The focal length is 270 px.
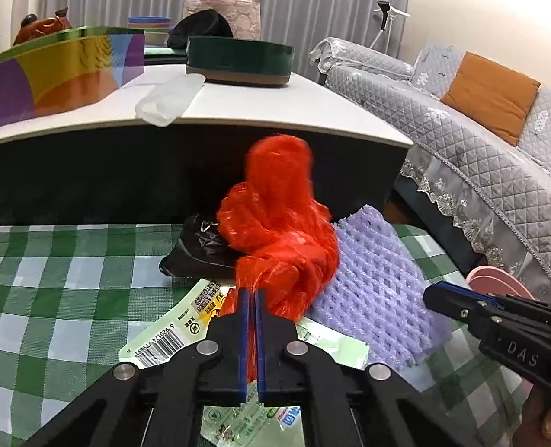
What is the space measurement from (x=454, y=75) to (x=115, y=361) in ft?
6.138

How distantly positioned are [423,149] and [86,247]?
940mm

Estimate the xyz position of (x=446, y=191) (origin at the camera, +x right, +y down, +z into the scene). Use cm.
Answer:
(53.3, -10.2, 70.2)

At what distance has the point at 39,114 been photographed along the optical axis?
15.1 cm

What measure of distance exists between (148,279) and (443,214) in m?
0.836

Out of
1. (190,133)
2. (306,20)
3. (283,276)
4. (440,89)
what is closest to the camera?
(283,276)

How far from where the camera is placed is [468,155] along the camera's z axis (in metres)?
0.609

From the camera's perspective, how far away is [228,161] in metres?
0.197

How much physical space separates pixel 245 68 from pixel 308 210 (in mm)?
213

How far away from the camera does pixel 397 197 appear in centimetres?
101.9

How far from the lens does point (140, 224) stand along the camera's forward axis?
21.3cm

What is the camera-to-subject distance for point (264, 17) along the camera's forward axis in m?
1.525

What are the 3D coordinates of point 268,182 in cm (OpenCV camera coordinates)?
(-0.4, -2.2, 14.5)

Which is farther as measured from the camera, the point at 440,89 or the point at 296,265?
the point at 440,89

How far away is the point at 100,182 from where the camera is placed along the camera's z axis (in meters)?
0.177

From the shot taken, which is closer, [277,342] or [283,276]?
[277,342]

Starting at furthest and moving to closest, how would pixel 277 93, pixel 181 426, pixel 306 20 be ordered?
pixel 306 20, pixel 277 93, pixel 181 426

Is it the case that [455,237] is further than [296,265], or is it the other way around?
[455,237]

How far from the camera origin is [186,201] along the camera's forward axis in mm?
211

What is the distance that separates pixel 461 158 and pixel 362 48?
1.177 metres

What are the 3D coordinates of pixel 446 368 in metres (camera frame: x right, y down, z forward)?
(0.139, 0.113, 0.156)

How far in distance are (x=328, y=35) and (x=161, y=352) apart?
2270 millimetres

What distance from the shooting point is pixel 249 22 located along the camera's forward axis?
1.866ft
